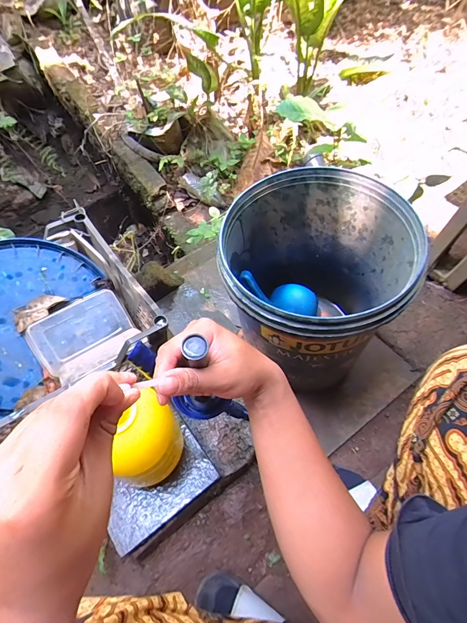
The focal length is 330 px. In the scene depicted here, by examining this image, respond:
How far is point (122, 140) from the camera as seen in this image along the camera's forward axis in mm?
1573

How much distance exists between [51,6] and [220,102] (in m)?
0.979

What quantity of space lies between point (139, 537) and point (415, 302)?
0.786 m

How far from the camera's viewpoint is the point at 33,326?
544mm

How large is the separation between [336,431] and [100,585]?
511 millimetres

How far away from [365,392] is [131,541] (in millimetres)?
528

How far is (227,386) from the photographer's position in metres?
0.307

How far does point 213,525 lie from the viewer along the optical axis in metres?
0.619

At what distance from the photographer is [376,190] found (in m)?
0.541

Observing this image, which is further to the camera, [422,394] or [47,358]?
[47,358]

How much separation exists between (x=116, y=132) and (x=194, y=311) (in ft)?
4.088

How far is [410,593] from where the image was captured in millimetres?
268

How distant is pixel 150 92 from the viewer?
1813 millimetres

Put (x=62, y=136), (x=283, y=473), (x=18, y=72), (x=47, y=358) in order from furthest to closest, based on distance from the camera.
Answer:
(x=62, y=136), (x=18, y=72), (x=47, y=358), (x=283, y=473)

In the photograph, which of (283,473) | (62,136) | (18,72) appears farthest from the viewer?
(62,136)

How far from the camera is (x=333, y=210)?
2.061 feet

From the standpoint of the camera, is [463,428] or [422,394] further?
[422,394]

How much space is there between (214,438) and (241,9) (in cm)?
155.1

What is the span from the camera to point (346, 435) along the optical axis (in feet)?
2.260

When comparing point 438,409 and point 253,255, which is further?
point 253,255

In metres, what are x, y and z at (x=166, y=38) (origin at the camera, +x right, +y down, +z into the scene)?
(-0.358, -1.468, 1.776)

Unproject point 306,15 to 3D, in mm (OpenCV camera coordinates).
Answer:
(272, -1106, 1235)

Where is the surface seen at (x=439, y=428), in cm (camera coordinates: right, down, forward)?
(19.6, 11.2, 31.4)
